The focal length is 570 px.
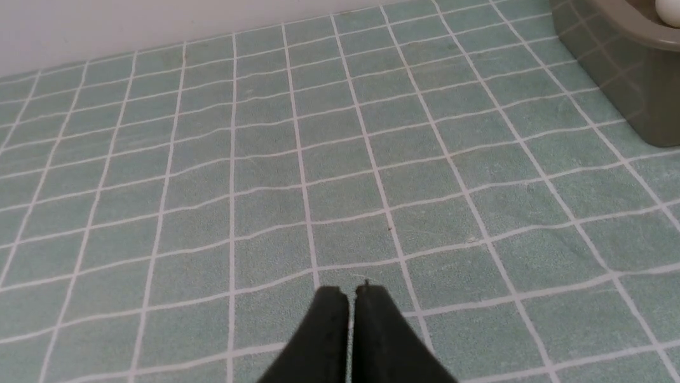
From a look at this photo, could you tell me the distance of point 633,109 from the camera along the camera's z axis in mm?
339

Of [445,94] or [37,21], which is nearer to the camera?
[445,94]

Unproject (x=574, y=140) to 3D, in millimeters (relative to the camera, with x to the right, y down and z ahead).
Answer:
(145, -32, 357)

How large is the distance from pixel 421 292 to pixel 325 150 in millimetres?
138

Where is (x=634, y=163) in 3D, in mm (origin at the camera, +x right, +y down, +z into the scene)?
(170, -16, 333)

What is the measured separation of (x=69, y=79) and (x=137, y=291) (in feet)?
0.963

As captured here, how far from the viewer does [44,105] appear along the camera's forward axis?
494 mm

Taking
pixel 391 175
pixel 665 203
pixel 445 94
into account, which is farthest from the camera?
pixel 445 94

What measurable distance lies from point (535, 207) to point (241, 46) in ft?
1.057

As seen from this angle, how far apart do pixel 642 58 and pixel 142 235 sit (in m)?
0.297

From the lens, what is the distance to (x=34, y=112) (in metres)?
0.486

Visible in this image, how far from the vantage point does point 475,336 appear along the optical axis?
26.4 centimetres

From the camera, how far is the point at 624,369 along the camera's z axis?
0.795ft

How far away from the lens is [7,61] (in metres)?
0.542

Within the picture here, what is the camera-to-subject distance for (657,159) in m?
0.332

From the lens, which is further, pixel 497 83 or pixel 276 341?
pixel 497 83

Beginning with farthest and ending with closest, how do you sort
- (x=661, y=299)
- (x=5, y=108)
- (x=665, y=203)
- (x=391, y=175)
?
(x=5, y=108) → (x=391, y=175) → (x=665, y=203) → (x=661, y=299)

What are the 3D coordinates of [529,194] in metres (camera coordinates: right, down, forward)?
(0.108, 0.002, 0.327)

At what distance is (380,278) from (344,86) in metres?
0.200

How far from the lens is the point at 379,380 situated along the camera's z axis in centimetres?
8.2

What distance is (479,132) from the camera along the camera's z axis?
1.247 feet

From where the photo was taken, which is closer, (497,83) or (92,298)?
(92,298)

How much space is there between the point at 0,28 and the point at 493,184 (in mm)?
460
